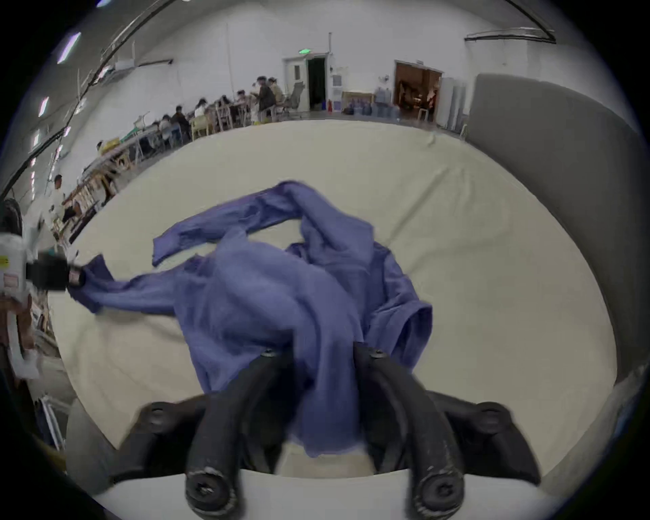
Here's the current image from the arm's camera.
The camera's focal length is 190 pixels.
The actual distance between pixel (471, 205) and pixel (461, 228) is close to 10.9 cm.
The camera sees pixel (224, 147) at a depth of 69.3 cm.
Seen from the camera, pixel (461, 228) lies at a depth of 26.7 cm.
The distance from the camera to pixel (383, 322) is 19.6 cm.
